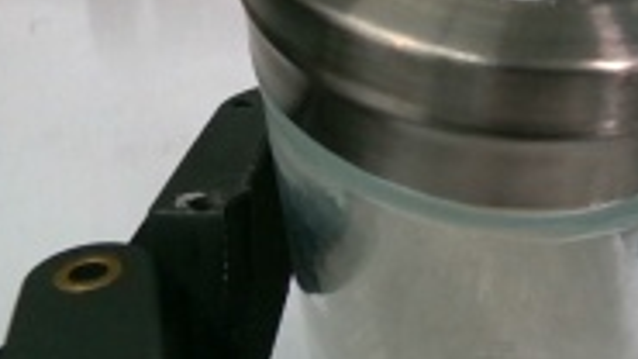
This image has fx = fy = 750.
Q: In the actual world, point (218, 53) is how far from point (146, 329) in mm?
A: They're about 193mm apart.
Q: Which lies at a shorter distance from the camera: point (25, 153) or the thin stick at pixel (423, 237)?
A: This photo doesn't show any thin stick.
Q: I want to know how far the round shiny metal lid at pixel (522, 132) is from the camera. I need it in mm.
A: Approximately 43mm.
